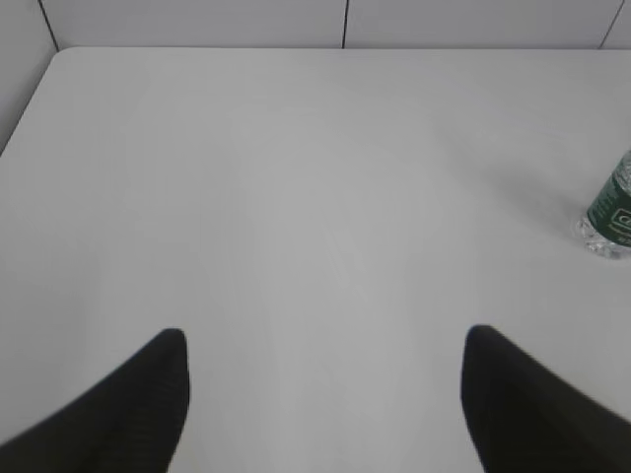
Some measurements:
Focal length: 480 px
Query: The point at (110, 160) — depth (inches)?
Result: 20 inches
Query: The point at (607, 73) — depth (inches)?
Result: 27 inches
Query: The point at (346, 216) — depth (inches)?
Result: 19 inches
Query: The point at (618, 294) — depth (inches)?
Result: 17 inches
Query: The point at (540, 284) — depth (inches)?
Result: 17 inches
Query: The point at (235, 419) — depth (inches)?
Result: 14 inches
